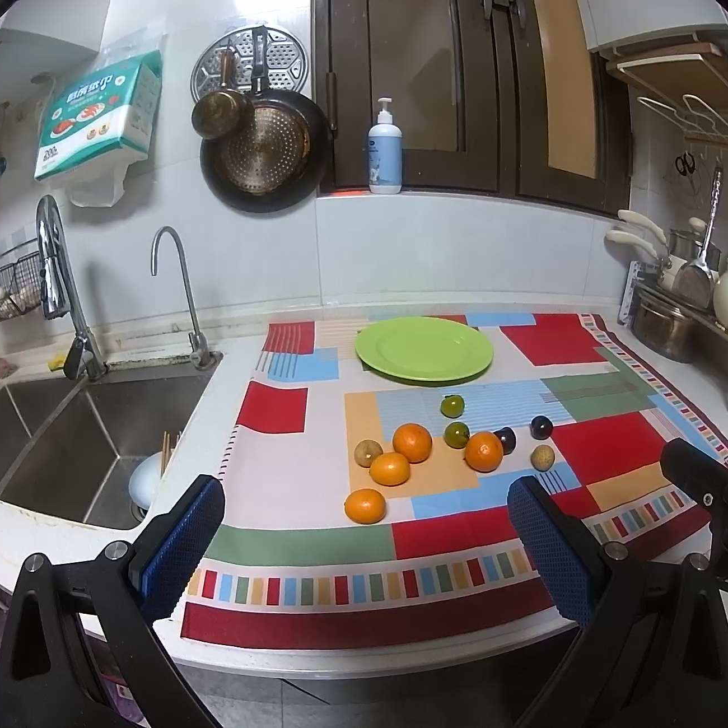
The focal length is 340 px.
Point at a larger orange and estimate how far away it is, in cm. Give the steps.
Position in the image: (412, 441)
Endpoints: (396, 429), (429, 454)
Size in pixels = √((429 - 396)² + (454 - 429)²) = 41 px
True size ≈ 4.2 cm
Distance = focal length × true size / size in pixels = 340 × 4.2 / 41 = 34.8 cm
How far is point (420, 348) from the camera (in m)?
0.56
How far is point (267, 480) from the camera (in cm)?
32.8
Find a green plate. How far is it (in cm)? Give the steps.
Position in the image: (412, 347)
Endpoints: (355, 349), (492, 349)
Size in pixels = 492 - 355 = 137 px
True size ≈ 21.7 cm
Distance = focal length × true size / size in pixels = 340 × 21.7 / 137 = 53.9 cm
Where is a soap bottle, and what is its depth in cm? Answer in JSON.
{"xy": [384, 140], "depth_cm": 48.7}
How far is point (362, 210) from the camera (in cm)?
55.1
